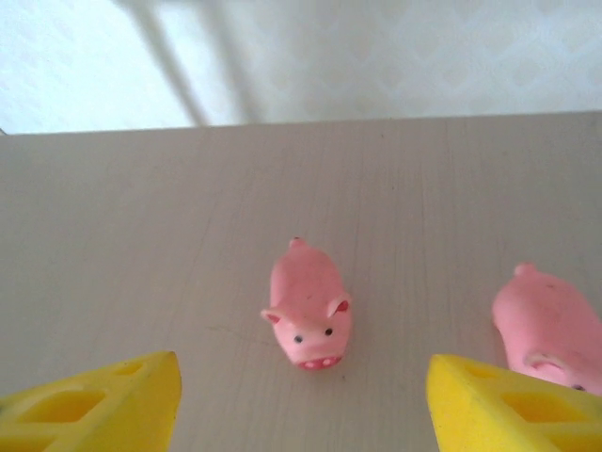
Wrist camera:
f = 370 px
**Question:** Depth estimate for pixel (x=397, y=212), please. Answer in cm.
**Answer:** I'd say 18.4 centimetres.

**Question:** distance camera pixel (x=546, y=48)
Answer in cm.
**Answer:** Close to 33.6 centimetres.

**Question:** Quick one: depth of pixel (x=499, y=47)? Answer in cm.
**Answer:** It's 34.5 centimetres away.

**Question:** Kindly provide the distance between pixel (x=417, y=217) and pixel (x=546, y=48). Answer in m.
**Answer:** Approximately 0.279 metres.

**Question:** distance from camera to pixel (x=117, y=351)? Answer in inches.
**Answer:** 6.5 inches from the camera.

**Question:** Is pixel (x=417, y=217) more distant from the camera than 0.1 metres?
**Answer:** Yes

